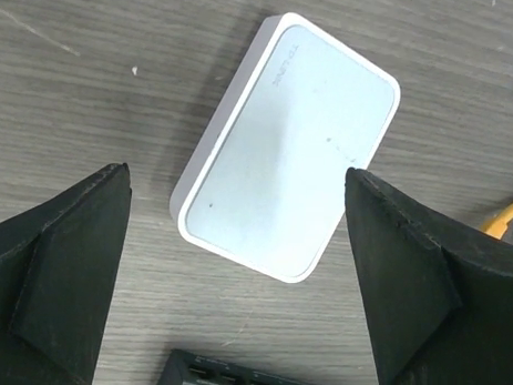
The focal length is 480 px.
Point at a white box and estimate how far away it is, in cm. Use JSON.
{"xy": [307, 108], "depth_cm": 20.3}
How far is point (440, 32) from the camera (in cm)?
24.6
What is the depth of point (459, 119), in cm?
25.8
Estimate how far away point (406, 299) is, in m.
0.094
